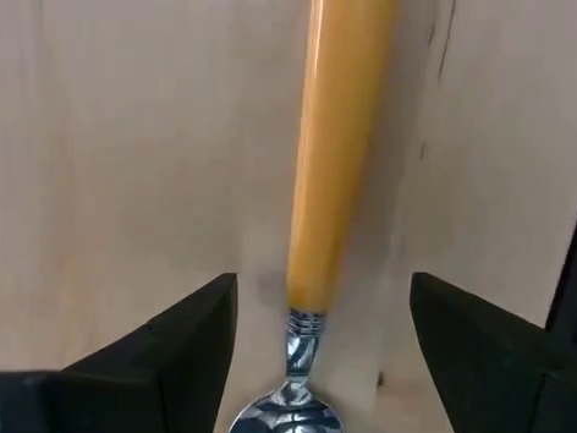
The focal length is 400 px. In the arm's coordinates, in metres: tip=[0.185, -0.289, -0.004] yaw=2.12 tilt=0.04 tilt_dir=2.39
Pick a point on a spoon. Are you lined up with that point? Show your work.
Spoon: at (327, 209)
Where the gripper would land: (327, 279)
Offset right in the image ≈ -0.001 m
Offset up in the image ≈ 0.022 m
Image right, in the arm's axes = (cos(yaw), sin(yaw)) = (cos(2.12), sin(2.12)) = (-0.522, 0.853)
Image up, in the arm's axes = (-sin(yaw), cos(yaw)) = (-0.853, -0.522)
Move = offset right × image right + offset up × image up = -0.001 × (-0.522, 0.853) + 0.022 × (-0.853, -0.522) = (-0.018, -0.012) m
New position = tip + move = (0.185, -0.289) + (-0.018, -0.012) = (0.167, -0.301) m
Length of the move = √((-0.018)² + (-0.012)²) = 0.022 m
Lined up (within 0.02 m)? 0.022 ≥ 0.02, so no
